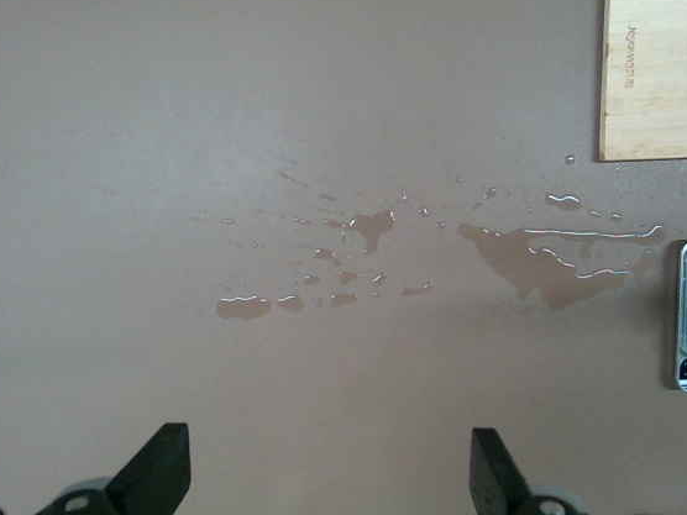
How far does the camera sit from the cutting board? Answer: 563 millimeters
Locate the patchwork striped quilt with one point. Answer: I can't see the patchwork striped quilt here.
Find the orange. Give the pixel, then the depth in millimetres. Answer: I don't see any orange in this image.
